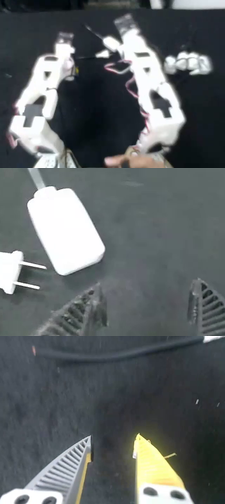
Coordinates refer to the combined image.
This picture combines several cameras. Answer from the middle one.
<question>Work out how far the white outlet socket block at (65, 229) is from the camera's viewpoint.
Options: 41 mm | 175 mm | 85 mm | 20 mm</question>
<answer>175 mm</answer>
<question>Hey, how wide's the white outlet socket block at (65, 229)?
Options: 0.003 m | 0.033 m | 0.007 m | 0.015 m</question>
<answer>0.033 m</answer>
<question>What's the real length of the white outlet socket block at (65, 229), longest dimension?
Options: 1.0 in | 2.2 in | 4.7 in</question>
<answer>2.2 in</answer>
